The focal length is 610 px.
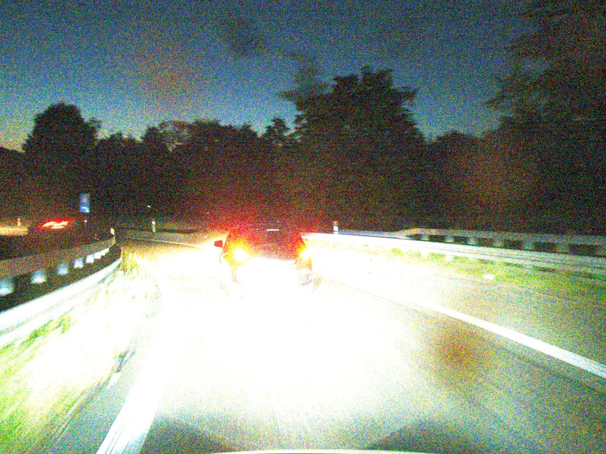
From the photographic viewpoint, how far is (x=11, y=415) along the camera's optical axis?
15.5 feet

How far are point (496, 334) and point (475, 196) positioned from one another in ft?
170

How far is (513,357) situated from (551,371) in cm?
68

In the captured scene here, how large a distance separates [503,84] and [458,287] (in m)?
6.34

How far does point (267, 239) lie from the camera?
11108mm

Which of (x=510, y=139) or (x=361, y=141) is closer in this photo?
(x=361, y=141)

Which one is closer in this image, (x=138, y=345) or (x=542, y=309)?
(x=138, y=345)

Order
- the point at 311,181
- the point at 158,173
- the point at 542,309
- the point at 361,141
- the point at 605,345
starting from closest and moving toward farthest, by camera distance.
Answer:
the point at 605,345
the point at 542,309
the point at 361,141
the point at 311,181
the point at 158,173

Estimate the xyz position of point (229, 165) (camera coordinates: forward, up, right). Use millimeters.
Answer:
(46639, 4447, -5628)

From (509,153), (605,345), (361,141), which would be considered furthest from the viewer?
(509,153)

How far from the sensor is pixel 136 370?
23.8ft

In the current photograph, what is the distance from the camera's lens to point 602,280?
11.7m

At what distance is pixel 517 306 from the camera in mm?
11641

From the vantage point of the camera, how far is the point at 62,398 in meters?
5.05

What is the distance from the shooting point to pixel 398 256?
2134 cm

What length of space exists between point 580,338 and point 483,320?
1.74m

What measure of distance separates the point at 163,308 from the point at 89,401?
22.3 ft

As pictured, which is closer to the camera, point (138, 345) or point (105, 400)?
point (105, 400)

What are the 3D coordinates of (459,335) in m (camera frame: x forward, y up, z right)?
(8.88, -1.50, 2.27)

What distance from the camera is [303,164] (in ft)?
108

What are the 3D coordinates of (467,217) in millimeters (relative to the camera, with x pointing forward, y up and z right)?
(56717, 848, 15255)

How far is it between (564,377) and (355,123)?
87.8ft

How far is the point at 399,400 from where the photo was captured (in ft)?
19.3
